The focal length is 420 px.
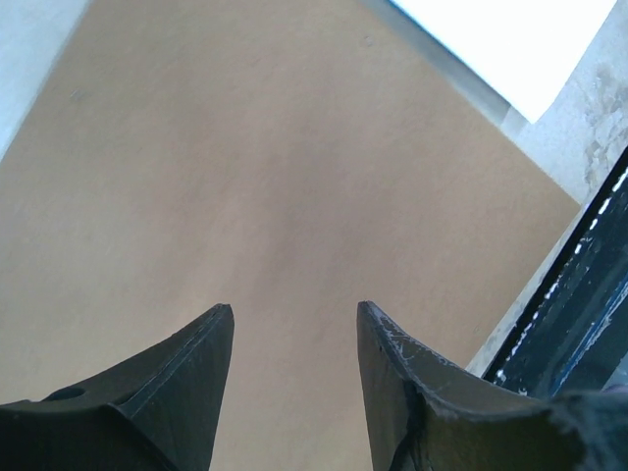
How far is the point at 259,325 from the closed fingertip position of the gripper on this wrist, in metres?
0.107

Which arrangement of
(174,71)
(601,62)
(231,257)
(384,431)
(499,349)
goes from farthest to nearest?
(499,349)
(601,62)
(231,257)
(174,71)
(384,431)

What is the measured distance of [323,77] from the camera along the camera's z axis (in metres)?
0.217

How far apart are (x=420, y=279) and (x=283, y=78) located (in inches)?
5.83

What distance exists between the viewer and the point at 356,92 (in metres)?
0.224

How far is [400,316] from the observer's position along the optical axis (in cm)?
27.5

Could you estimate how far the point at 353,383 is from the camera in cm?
28.1

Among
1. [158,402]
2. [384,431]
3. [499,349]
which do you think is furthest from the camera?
[499,349]

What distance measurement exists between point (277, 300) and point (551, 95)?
0.199 meters

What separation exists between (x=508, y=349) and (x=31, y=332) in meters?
0.312

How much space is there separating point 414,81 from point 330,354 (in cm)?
17.1

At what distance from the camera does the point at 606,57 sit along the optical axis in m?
0.267

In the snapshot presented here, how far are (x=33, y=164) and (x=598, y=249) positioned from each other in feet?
1.187

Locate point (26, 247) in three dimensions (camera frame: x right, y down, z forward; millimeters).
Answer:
(-138, 6, 201)

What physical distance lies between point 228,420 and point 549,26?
29.7 centimetres

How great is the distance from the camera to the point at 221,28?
0.647ft

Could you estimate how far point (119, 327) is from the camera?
0.737 feet

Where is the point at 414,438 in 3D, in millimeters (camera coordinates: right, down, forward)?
(17, 33, 69)

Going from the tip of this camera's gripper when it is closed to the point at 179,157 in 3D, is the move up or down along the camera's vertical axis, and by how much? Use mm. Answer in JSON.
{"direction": "up", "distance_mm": 65}

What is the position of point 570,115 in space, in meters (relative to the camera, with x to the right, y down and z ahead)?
(0.167, -0.078, 0.271)

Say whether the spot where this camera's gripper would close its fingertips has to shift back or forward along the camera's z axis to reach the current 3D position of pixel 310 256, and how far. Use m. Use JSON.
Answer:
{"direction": "forward", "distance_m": 0.096}

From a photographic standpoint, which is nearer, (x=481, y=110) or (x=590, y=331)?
(x=481, y=110)

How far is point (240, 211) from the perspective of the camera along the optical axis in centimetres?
22.5

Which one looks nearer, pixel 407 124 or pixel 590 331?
pixel 407 124

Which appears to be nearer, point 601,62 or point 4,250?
point 4,250

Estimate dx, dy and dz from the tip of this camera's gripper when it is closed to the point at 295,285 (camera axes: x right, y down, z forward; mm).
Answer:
(-4, 3, 99)

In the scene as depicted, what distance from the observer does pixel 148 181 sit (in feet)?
0.681
